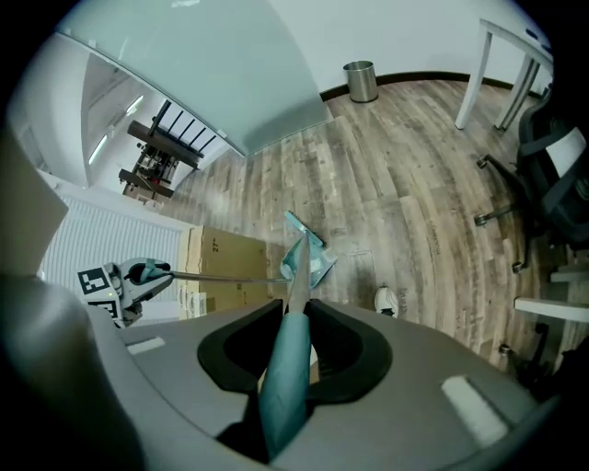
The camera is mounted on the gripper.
Operator: What is the distance between the camera and the surface at (218, 269)?
A: 1.546 m B: 0.559 m C: 0.785 m D: 1.101 m
Robot: B: 0.559 m
Operator: The surface at (342, 123) is less than 2 m from camera, true?
A: Yes B: No
Robot: A: Yes
Operator: Given the surface at (212, 207) and the surface at (207, 180), return the one closer to the camera.
A: the surface at (212, 207) B: the surface at (207, 180)
Robot: A: the surface at (212, 207)
Operator: What's the camera's distance to the surface at (190, 285)?
A: 0.497 m B: 0.856 m C: 0.168 m D: 0.289 m
Robot: A: 0.497 m
Operator: Depth reading at the surface at (398, 315)?
A: 0.511 m B: 0.819 m
Robot: A: 0.511 m
Operator: Please verify whether the lens is less than 2.5 m from the surface at (220, 201).
A: No B: Yes
Robot: B: Yes
